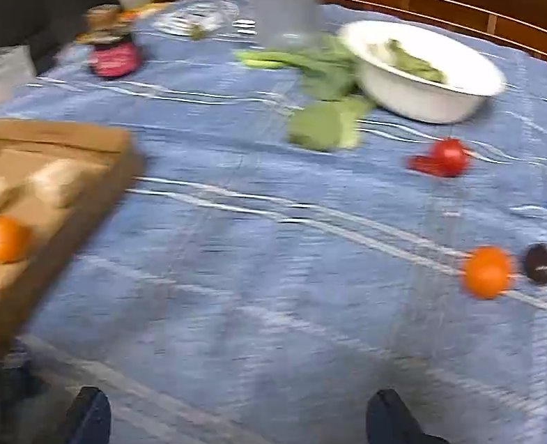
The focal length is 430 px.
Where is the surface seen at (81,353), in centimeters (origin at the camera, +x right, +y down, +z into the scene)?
(-10.9, 7.3, 21.7)

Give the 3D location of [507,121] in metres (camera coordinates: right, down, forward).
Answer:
(0.229, -0.104, 0.367)

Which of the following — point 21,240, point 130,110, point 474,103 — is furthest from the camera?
point 130,110

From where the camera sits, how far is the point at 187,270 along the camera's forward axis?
257 millimetres

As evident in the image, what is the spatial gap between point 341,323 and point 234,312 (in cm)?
6.0

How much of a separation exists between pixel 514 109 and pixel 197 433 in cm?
41.4

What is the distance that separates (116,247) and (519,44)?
877mm

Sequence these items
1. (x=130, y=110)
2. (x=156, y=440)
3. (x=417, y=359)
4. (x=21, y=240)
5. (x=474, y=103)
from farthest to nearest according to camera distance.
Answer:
(x=130, y=110) → (x=474, y=103) → (x=21, y=240) → (x=417, y=359) → (x=156, y=440)

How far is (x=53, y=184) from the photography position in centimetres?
28.9

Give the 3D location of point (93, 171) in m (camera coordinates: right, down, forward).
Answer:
(-0.149, -0.045, 0.333)

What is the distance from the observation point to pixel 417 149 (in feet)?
1.095

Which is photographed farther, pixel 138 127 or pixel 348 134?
pixel 138 127

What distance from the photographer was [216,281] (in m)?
0.250

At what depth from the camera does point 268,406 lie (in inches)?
7.68

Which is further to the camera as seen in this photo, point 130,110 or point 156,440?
point 130,110

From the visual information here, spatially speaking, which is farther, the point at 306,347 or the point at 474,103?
the point at 474,103

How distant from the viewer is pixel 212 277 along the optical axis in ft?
0.828

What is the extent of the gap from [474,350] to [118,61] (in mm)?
458

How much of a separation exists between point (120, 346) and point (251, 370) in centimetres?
7.5

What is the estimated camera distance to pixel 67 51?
1.005 meters

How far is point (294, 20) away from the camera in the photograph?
42.7 cm

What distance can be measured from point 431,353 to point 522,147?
0.235m

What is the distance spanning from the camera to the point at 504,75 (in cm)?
43.4
